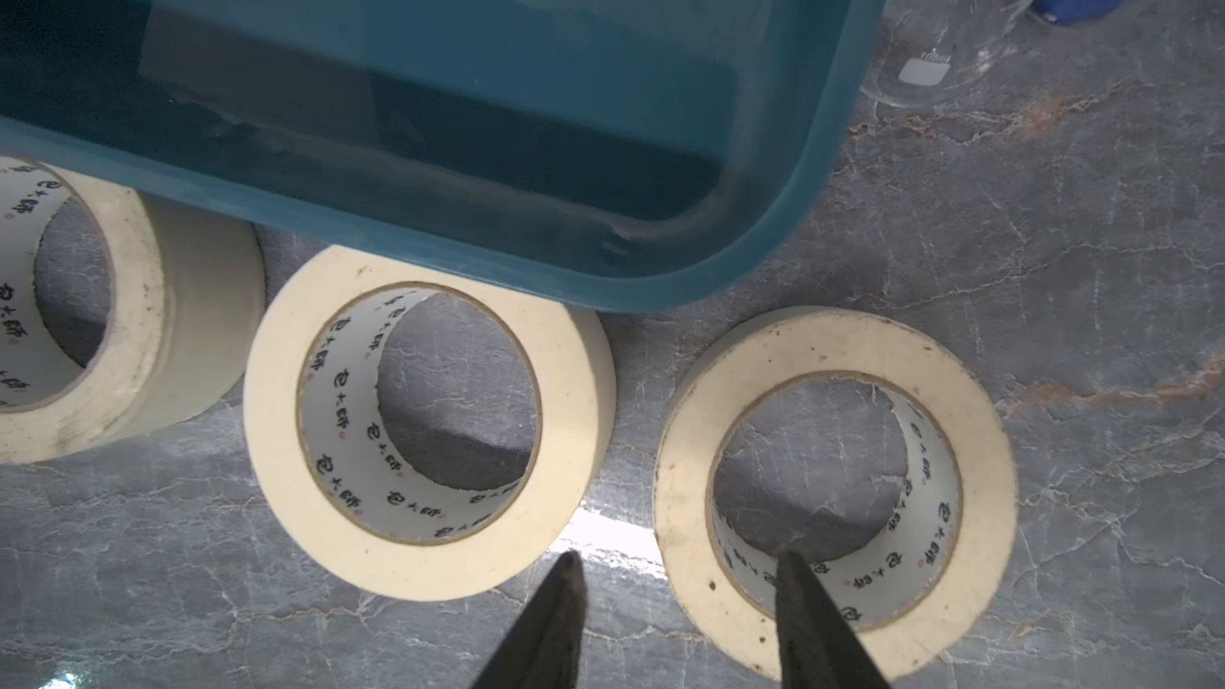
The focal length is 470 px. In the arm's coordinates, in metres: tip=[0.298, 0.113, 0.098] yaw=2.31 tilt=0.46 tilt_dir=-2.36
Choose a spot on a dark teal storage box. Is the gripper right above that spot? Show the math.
Dark teal storage box: pixel (546, 104)
Where the gripper would land: (679, 483)
Error right in the image ≈ -0.052 m
Error up in the image ≈ 0.125 m
Image right, in the arm's axes = (cos(yaw), sin(yaw)) = (cos(2.31), sin(2.31)) = (-0.674, 0.739)
Image up, in the arm's axes = (-sin(yaw), cos(yaw)) = (-0.739, -0.674)
Move = error right * image right + error up * image up = -0.052 * (-0.674, 0.739) + 0.125 * (-0.739, -0.674) = (-0.057, -0.123) m
Goal = tip + move = (0.298, 0.113) + (-0.057, -0.123) = (0.241, -0.010) m
Distance to move = sqrt((-0.057)^2 + (-0.123)^2) = 0.136 m
Lined up (within 0.02 m)? 0.136 >= 0.02, so no
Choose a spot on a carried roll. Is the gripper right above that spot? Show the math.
Carried roll: pixel (408, 537)
Where the gripper would land: (679, 483)
Error right in the image ≈ -0.090 m
Error up in the image ≈ -0.018 m
Image right, in the arm's axes = (cos(yaw), sin(yaw)) = (cos(2.31), sin(2.31)) = (-0.674, 0.739)
Image up, in the arm's axes = (-sin(yaw), cos(yaw)) = (-0.739, -0.674)
Move = error right * image right + error up * image up = -0.090 * (-0.674, 0.739) + (-0.018) * (-0.739, -0.674) = (0.074, -0.054) m
Goal = tip + move = (0.298, 0.113) + (0.074, -0.054) = (0.372, 0.059) m
Distance to move = sqrt(0.074^2 + (-0.054)^2) = 0.092 m
Lined up (within 0.02 m)? 0.092 >= 0.02, so no
